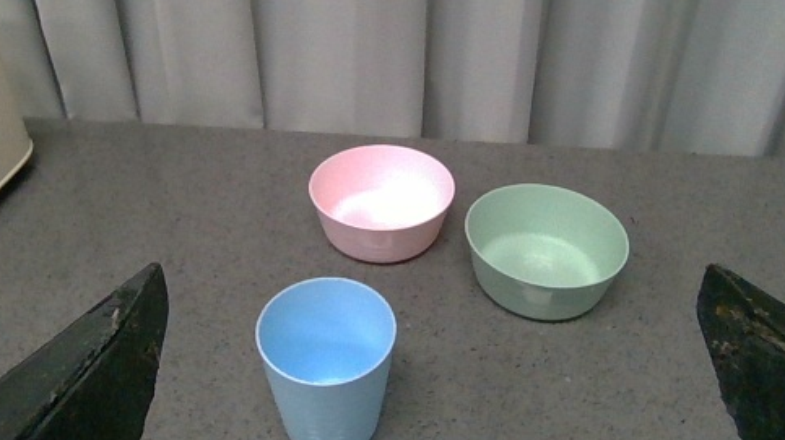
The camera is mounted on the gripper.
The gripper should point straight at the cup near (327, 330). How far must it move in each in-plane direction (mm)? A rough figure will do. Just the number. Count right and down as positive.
(-33, 236)

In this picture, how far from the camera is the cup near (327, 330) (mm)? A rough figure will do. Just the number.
401

